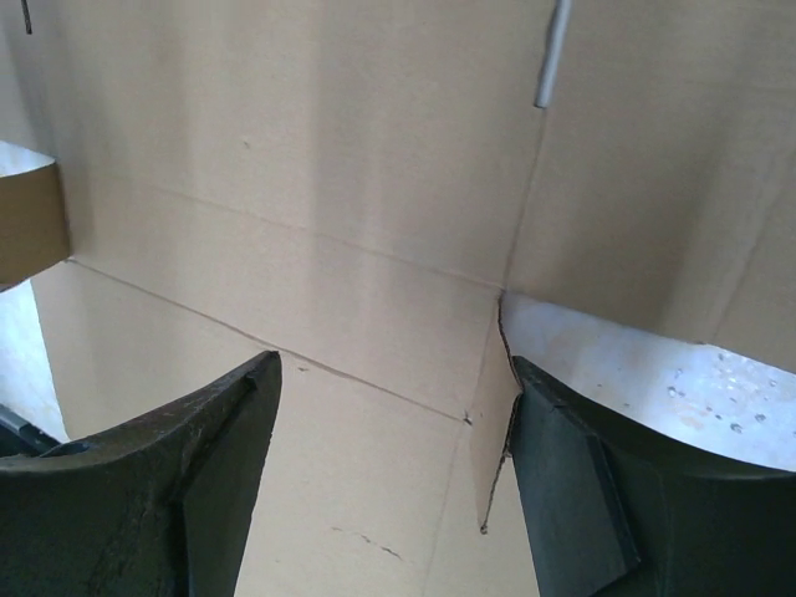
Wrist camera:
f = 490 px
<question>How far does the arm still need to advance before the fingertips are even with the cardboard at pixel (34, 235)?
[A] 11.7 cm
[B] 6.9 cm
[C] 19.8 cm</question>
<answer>[A] 11.7 cm</answer>
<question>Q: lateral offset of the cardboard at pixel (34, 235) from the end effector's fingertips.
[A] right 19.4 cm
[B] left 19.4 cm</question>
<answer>[B] left 19.4 cm</answer>
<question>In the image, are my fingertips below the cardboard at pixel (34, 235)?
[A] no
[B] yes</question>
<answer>[B] yes</answer>
